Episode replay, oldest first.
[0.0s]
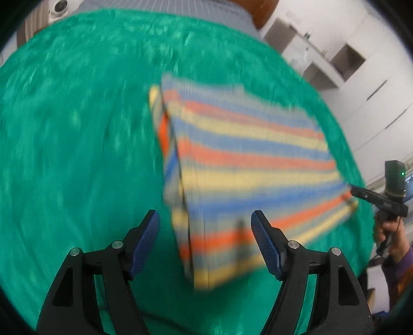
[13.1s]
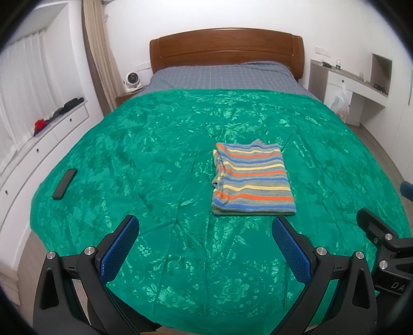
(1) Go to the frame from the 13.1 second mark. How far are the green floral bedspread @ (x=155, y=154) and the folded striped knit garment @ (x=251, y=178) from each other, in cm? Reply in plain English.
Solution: roughly 31.7 cm
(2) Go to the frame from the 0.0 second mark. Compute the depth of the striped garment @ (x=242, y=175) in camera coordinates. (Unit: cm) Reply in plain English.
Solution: About 16.2 cm from the camera.
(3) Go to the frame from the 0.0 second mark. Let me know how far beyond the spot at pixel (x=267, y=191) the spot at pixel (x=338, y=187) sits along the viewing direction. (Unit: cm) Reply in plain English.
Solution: by 8.6 cm
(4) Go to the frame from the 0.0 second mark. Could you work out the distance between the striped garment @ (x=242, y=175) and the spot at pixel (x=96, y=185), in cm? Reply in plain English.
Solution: Straight line: 13.9 cm.
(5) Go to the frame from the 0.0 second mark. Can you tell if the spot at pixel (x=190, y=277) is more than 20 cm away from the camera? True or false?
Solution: False
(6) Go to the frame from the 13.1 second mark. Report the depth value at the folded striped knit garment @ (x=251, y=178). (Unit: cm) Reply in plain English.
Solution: 37.5 cm or so.
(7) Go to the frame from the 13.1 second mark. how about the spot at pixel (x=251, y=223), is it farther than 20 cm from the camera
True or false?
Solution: True
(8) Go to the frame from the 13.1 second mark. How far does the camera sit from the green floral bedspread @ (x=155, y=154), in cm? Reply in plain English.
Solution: Around 50.8 cm.
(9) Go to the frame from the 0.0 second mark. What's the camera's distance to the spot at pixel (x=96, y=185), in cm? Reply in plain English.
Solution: Maybe 10.7 cm.
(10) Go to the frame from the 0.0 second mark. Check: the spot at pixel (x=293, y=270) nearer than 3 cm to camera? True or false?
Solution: False
